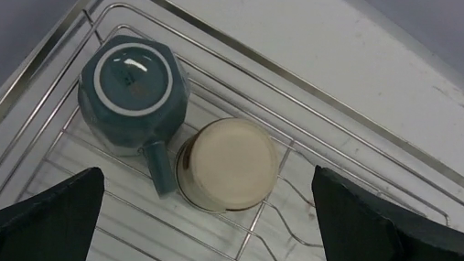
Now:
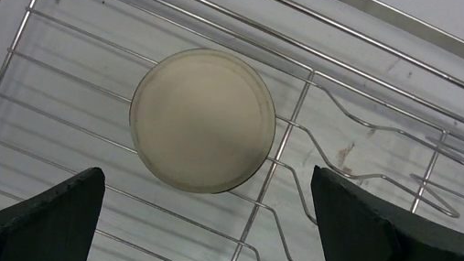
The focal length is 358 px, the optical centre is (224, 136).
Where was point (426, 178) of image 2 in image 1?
hidden
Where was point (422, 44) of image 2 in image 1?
[365, 129]
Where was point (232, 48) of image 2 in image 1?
[237, 118]
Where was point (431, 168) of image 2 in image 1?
hidden
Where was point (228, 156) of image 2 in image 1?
[251, 184]
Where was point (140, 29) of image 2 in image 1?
hidden
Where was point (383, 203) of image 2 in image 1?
on the gripper
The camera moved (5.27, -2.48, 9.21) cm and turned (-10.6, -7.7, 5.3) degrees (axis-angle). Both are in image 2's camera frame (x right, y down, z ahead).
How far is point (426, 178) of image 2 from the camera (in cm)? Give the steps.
Match in image 1: hidden, so can't triangulate
Depth ≈ 28.1 cm
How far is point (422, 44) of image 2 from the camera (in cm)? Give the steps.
Match in image 1: (365, 129)
Lens distortion: small
Corrected for the turn = (365, 129) rotated by (10.6, 7.7, -5.3) degrees = (424, 42)
Shift in x = 424 − 422 = 2 px, too small to triangulate
Depth ≈ 28.3 cm
